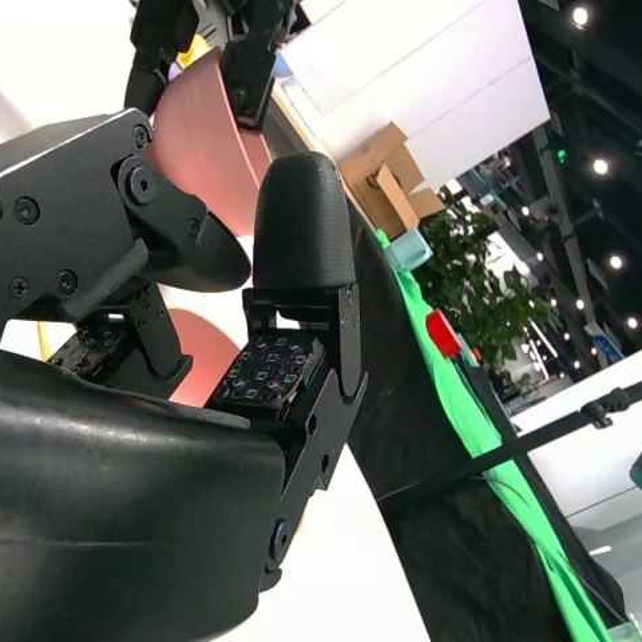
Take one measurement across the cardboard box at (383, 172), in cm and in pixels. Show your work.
Actual size ≈ 44.0 cm
Edges: (365, 141), (416, 226)
Size in pixels = √((416 - 365)² + (226 - 141)²) = 99 px
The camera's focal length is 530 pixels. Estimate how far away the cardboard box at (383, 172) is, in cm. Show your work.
Distance from the camera = focal length · actual size / size in pixels = 530 · 44.0 / 99 = 235.6 cm
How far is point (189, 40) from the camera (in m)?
0.334
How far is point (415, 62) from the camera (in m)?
2.239
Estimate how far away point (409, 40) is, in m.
2.181
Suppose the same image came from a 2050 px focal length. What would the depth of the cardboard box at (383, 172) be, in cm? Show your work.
Distance from the camera = focal length · actual size / size in pixels = 2050 · 44.0 / 99 = 911.1 cm
